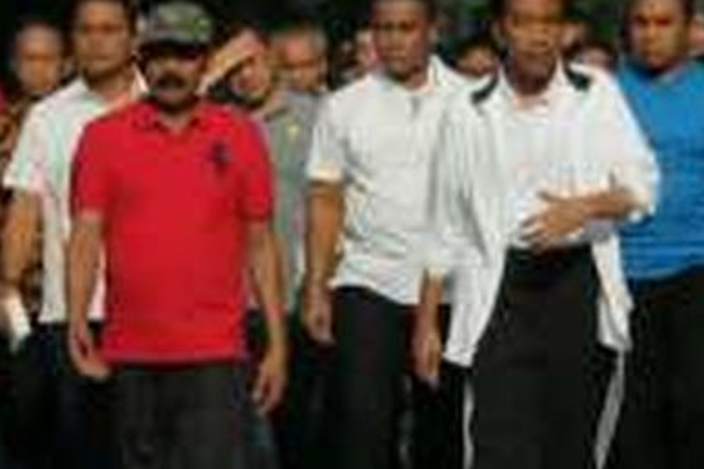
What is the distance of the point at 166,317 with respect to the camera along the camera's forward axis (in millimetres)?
16305

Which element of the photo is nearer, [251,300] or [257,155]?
[257,155]

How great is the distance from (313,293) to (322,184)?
1.21 ft

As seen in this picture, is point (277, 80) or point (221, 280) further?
point (277, 80)

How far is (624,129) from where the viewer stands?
1641cm

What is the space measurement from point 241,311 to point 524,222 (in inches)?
36.4

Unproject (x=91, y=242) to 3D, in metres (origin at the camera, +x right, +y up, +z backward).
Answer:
(-0.75, -0.02, -16.51)

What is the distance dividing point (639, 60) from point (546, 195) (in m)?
2.17

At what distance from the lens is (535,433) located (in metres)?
16.4

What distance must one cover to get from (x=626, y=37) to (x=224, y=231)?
2.63 m

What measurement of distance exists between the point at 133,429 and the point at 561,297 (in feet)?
4.25

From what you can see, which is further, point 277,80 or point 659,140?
point 277,80

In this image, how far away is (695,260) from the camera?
719 inches

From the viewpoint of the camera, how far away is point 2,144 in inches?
836

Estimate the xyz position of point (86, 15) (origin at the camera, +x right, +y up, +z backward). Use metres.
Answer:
(-0.85, 0.70, -18.27)

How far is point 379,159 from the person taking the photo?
1888 cm

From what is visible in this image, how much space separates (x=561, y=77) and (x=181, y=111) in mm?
1110

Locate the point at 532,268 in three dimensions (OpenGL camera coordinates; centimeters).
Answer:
(52, -10, -1636)

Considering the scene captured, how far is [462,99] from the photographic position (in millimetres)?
16746

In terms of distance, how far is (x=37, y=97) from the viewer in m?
20.3

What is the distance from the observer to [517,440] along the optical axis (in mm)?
16273
